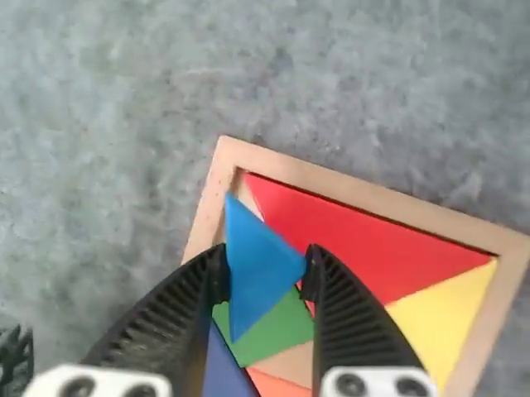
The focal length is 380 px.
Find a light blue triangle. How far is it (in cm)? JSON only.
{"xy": [266, 266], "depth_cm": 11.6}
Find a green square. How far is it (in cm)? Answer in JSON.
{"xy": [284, 328], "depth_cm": 14.8}
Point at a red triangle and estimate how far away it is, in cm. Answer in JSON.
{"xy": [396, 260], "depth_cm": 14.0}
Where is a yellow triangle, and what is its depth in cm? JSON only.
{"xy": [435, 318], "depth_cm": 14.0}
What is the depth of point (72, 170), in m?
0.16
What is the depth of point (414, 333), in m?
0.14
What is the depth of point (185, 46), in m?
0.15
